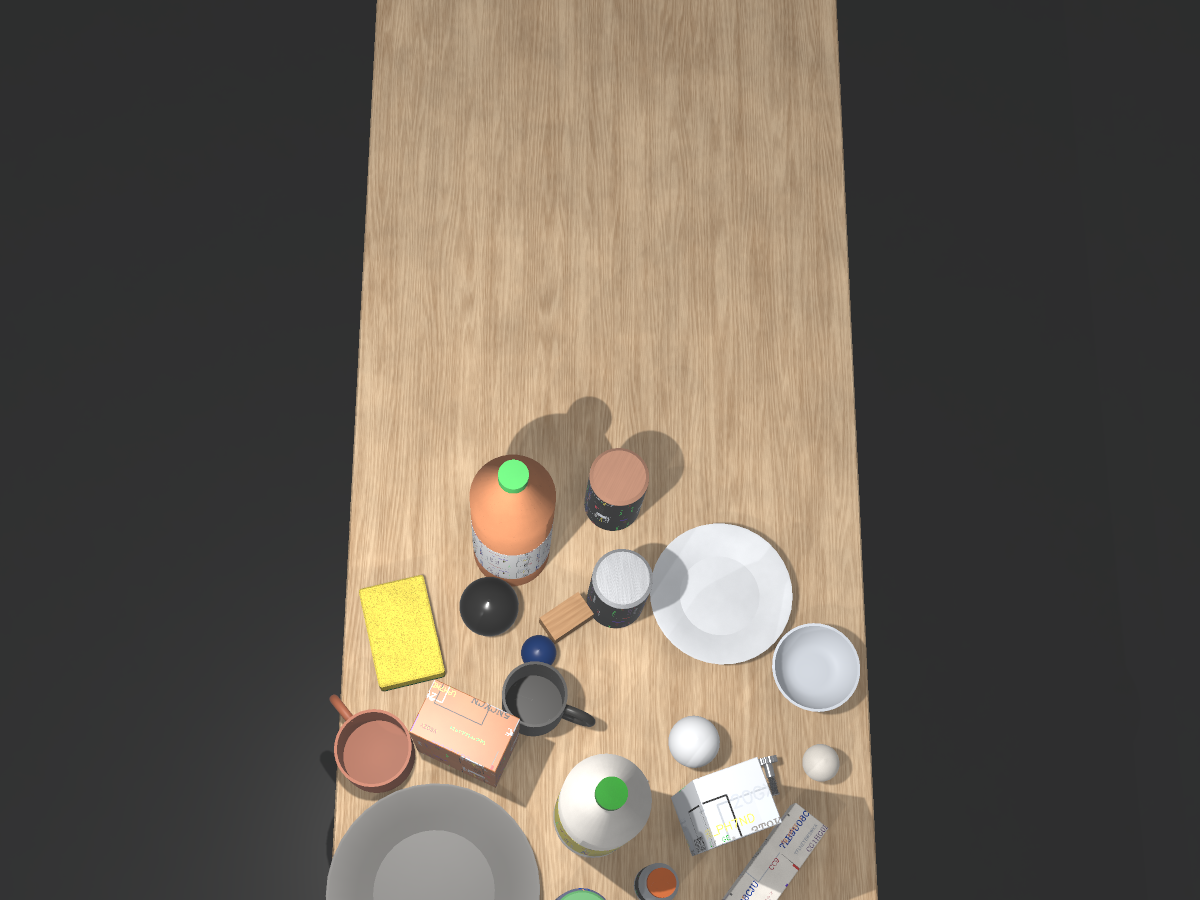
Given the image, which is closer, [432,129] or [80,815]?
[432,129]

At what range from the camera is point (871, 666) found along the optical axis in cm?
272.0

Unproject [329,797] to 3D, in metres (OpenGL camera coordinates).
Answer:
(-0.448, -0.575, -2.602)

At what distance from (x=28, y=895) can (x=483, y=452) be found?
4.125 ft

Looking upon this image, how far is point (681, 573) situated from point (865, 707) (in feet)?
0.847

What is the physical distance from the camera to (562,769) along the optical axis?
174.9cm

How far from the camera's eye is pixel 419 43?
2005 millimetres

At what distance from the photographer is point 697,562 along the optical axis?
1823mm

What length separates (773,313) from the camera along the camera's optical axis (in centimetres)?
192.5

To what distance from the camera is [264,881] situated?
100.65 inches

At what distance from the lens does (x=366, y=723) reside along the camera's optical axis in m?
1.747

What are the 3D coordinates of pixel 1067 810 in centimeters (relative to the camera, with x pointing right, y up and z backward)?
(79.3, -61.2, -266.8)

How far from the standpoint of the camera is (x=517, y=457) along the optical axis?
62.83 inches

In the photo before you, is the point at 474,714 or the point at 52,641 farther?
the point at 52,641

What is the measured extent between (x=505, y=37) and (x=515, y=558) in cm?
73.1

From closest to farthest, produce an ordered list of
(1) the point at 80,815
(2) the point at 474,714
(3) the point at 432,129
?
(2) the point at 474,714, (3) the point at 432,129, (1) the point at 80,815

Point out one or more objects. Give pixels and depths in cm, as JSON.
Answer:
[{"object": "ball", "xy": [694, 741], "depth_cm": 171.0}, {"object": "sponge", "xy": [401, 633], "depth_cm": 174.7}]

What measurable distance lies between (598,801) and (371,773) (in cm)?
38.9
